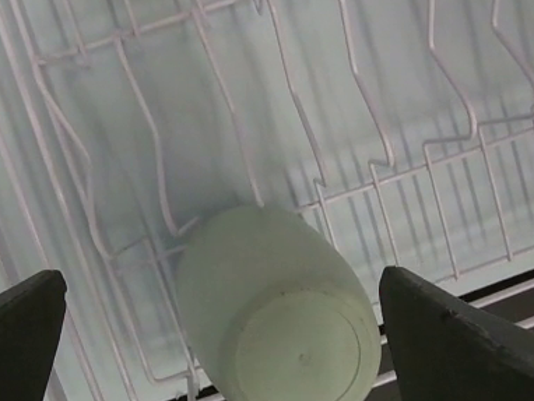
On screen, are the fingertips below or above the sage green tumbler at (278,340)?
Above
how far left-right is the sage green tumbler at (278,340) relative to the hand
Right 1.7 centimetres
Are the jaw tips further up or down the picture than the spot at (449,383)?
Up
